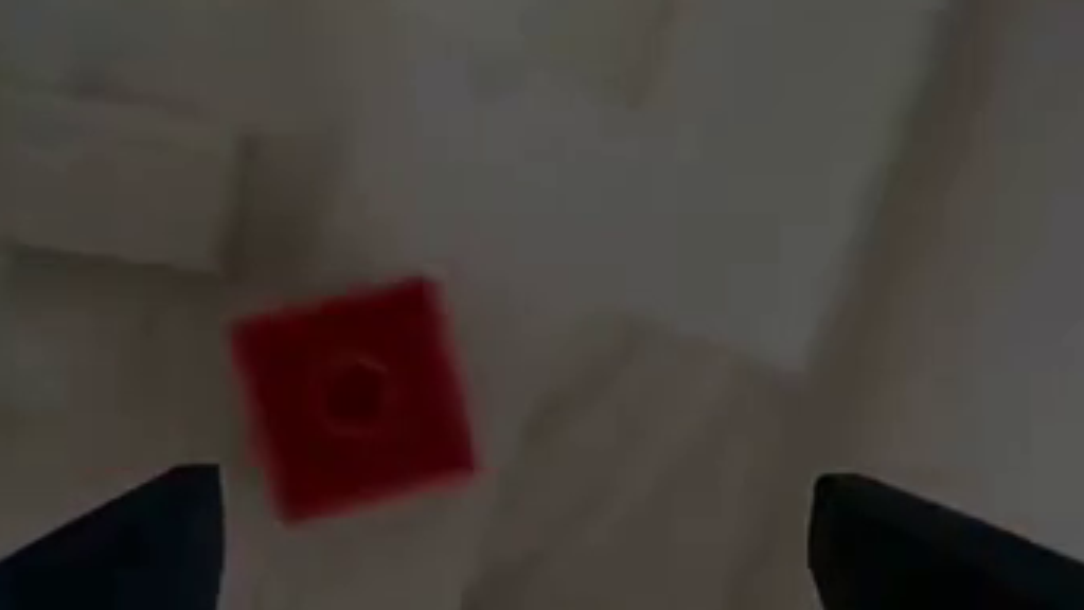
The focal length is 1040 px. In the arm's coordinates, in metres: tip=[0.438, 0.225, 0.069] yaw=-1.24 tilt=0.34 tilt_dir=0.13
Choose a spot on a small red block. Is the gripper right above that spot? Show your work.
Small red block: at (354, 401)
Going straight down, the gripper lands at: (478, 445)
Error right in the image ≈ -0.019 m
Error up in the image ≈ 0.006 m
Image right, in the arm's axes = (cos(yaw), sin(yaw)) = (cos(-1.24), sin(-1.24)) = (0.325, -0.946)
Image up, in the arm's axes = (-sin(yaw), cos(yaw)) = (0.946, 0.325)
Move = error right × image right + error up × image up = -0.019 × (0.325, -0.946) + 0.006 × (0.946, 0.325) = (0.000, 0.020) m
New position = tip + move = (0.438, 0.225) + (0.000, 0.020) = (0.438, 0.245) m
Length of the move = √(0.000² + 0.020²) = 0.02000 m
Lined up (within 0.02 m)? 0.02000 ≥ 0.02, so no
